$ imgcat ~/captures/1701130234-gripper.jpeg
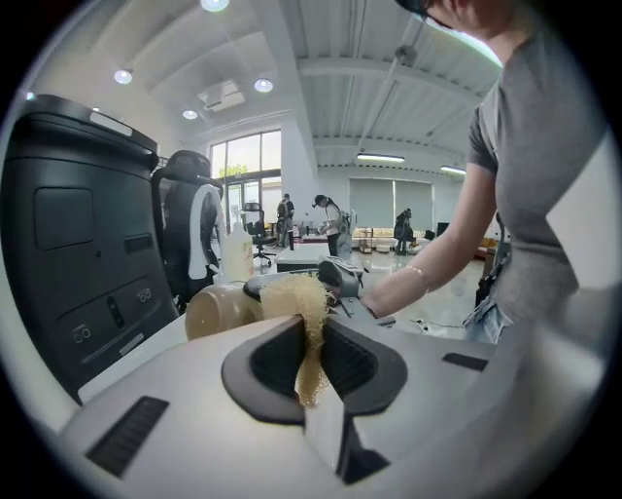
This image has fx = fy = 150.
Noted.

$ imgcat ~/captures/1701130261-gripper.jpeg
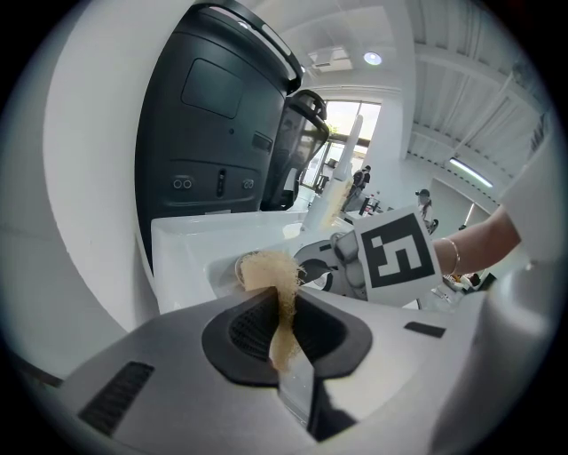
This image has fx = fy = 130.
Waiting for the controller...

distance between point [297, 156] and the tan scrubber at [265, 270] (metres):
0.9
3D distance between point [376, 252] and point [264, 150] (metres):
0.5
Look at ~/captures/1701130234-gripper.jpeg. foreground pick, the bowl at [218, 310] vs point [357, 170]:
bowl at [218, 310]
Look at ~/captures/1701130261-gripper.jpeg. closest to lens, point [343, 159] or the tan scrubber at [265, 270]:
tan scrubber at [265, 270]
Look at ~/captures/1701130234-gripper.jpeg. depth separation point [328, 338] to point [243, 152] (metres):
4.5
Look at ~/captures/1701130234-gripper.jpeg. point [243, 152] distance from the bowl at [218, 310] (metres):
6.1
